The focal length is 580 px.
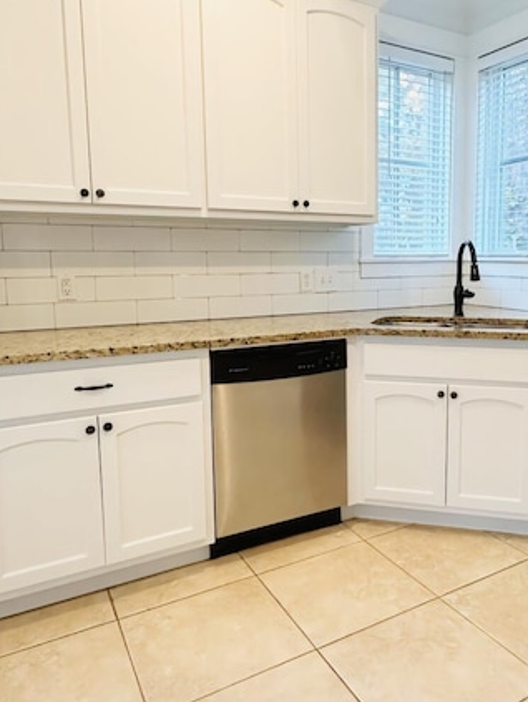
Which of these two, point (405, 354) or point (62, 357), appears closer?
point (62, 357)

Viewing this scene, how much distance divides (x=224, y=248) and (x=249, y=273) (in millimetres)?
168

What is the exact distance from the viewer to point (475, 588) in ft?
6.69

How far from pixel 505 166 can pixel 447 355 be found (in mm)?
1359

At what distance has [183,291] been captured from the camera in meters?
2.71

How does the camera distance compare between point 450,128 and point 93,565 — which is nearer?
point 93,565

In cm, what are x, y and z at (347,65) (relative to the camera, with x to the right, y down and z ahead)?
(39, -131, 254)

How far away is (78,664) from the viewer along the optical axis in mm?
1889

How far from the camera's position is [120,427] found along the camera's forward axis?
7.05 feet

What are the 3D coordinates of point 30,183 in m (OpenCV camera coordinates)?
(-0.78, -0.59, 2.15)

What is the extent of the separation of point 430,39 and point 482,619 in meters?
2.89

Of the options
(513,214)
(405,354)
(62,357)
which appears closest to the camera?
(62,357)

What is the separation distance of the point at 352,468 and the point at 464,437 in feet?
1.69

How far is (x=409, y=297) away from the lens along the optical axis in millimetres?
3203

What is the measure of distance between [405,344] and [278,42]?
1385 mm

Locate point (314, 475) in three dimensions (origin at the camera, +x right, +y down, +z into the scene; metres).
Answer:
(0.23, 0.52, 2.47)

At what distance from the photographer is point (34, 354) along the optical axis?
199 centimetres

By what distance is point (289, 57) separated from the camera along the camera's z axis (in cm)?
243

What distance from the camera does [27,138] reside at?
6.99ft

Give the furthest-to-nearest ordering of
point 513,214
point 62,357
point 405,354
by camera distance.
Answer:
1. point 513,214
2. point 405,354
3. point 62,357

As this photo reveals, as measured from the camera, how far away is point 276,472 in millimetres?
2402

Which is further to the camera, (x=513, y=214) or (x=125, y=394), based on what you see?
(x=513, y=214)

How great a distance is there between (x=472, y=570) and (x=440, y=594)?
0.73ft
